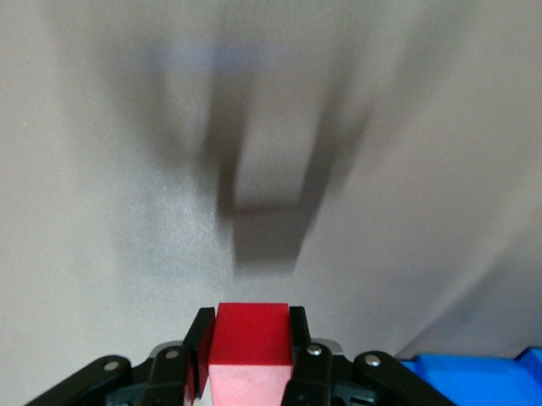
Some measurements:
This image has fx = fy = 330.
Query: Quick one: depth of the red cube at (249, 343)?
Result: 13.8 cm
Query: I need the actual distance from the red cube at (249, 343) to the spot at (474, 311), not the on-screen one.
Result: 19.0 cm
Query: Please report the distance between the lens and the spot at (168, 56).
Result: 12.6 cm
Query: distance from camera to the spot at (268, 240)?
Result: 18.2 cm
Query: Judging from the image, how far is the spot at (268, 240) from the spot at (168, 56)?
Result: 10.3 cm
